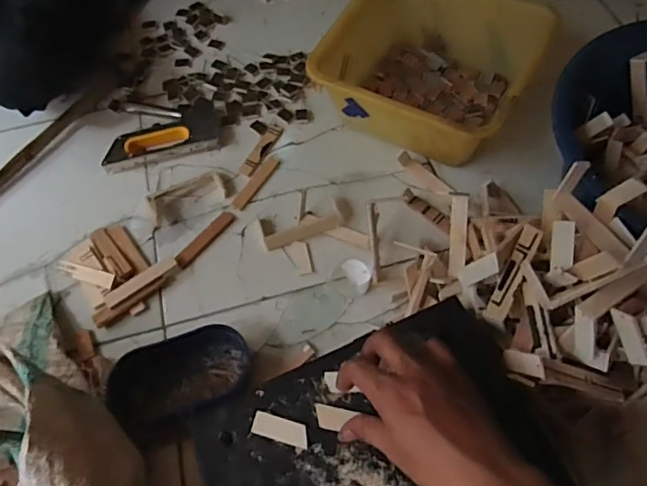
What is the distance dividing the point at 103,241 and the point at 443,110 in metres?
0.52

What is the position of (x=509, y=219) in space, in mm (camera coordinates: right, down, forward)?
(217, -27, 637)

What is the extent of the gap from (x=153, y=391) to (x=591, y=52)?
2.159 ft

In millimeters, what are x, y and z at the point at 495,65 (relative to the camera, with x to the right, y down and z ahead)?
(260, -268, 815)

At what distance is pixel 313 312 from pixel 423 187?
0.748 ft

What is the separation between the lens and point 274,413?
0.49m

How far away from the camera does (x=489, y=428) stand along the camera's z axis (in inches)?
14.94

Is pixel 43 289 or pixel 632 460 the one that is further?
pixel 43 289

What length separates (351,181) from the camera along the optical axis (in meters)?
0.76

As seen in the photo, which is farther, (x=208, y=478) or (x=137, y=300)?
(x=137, y=300)

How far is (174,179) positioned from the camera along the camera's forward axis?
798 mm

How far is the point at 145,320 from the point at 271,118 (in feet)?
1.14

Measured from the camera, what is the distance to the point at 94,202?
76.9 centimetres

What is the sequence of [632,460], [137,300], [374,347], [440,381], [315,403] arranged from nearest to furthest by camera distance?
[440,381], [374,347], [315,403], [632,460], [137,300]

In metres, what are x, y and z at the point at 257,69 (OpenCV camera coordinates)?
(-0.106, -0.279, 0.862)

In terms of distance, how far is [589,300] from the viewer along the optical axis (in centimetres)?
50.2

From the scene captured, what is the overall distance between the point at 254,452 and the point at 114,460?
149 millimetres

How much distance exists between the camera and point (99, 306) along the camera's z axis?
0.68 m

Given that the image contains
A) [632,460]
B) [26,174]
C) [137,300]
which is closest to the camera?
[632,460]

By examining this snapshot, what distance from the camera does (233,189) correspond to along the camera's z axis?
764 mm

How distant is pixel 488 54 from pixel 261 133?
0.36m

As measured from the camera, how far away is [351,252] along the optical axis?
70.3cm
